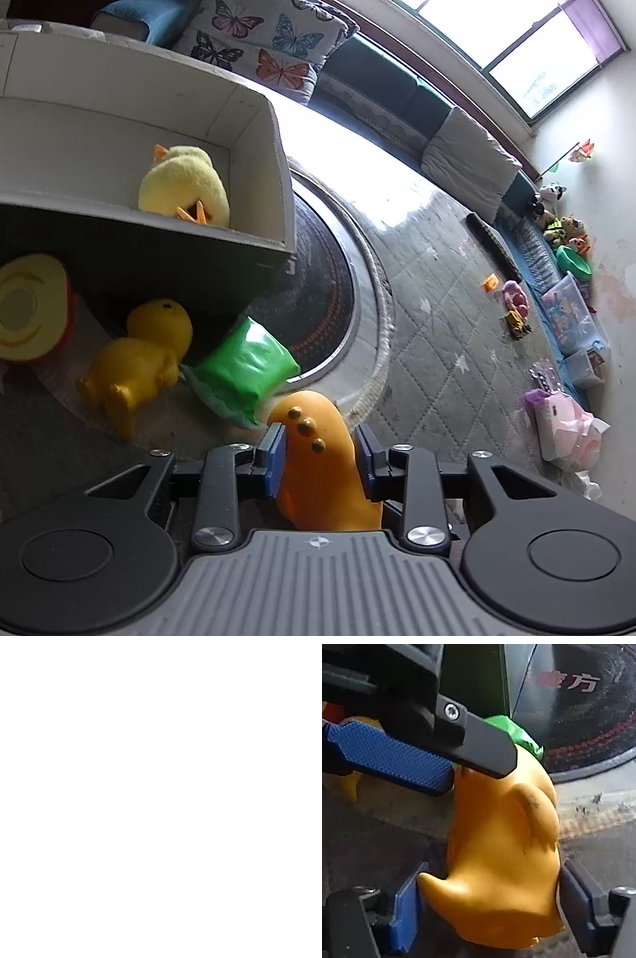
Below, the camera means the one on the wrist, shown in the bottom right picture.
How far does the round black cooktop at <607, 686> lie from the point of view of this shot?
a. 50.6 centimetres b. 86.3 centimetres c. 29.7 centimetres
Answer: c. 29.7 centimetres
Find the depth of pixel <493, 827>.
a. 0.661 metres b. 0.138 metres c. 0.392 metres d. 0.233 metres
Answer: b. 0.138 metres
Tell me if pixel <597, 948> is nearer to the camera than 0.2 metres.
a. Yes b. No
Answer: a. Yes
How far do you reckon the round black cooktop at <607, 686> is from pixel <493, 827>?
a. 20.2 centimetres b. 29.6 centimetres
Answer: a. 20.2 centimetres
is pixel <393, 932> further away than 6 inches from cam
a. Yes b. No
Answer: b. No
